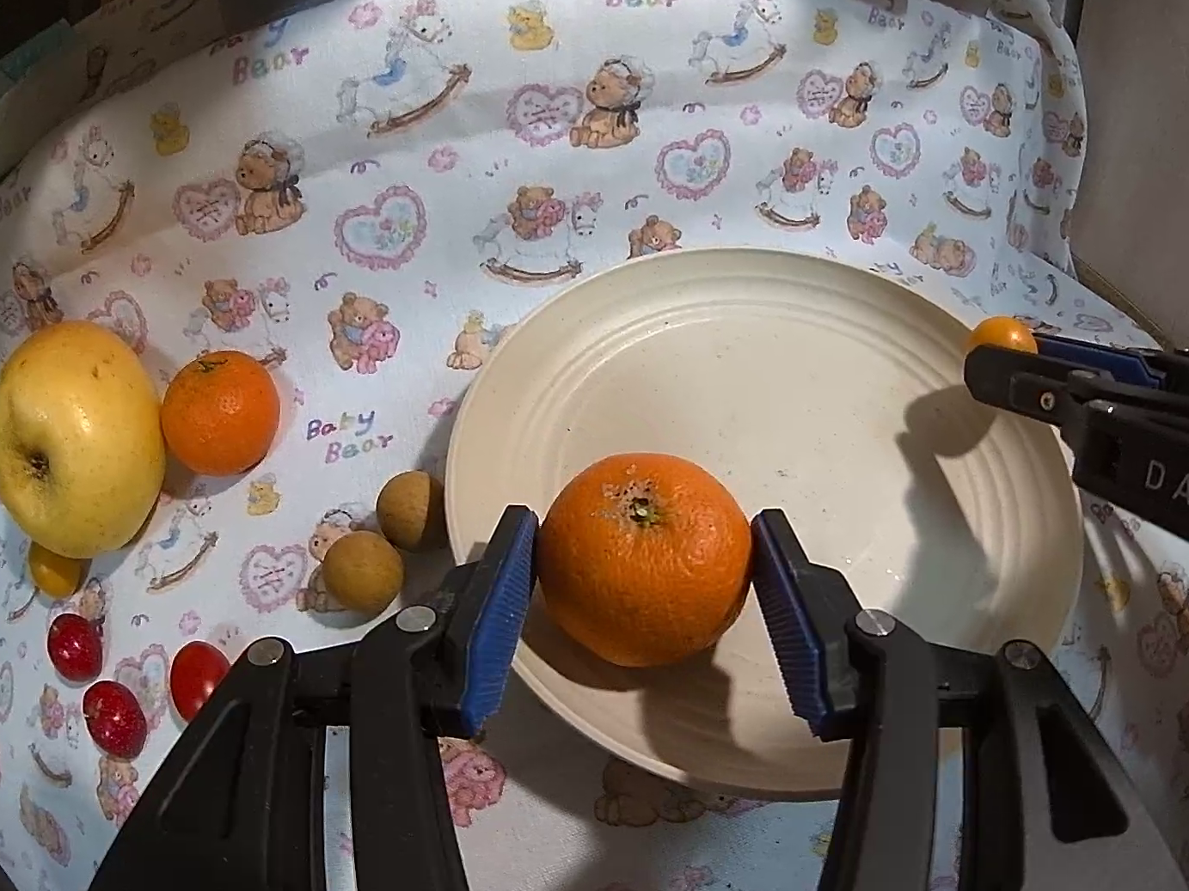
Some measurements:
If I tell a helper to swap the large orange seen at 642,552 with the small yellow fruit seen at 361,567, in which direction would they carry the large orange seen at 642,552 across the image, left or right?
left

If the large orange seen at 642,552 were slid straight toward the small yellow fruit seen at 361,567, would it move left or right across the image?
left

